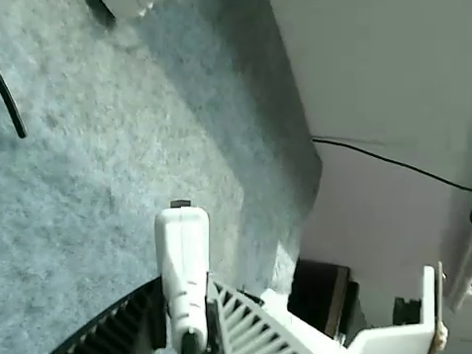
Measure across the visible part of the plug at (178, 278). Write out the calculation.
Physical size ≈ 1.2 cm
Edge pixels: (161, 278), (207, 278)
Size in pixels = 207 - 161 = 46 px
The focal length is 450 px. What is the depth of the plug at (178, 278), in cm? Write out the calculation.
Depth = focal length × physical size / size in pixels = 450 × 1.2 / 46 = 11.7 cm
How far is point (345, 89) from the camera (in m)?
0.538
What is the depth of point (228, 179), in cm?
44.3
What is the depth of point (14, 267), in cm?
22.1
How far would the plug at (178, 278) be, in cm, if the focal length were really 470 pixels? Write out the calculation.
Depth = focal length × physical size / size in pixels = 470 × 1.2 / 46 = 12.3 cm
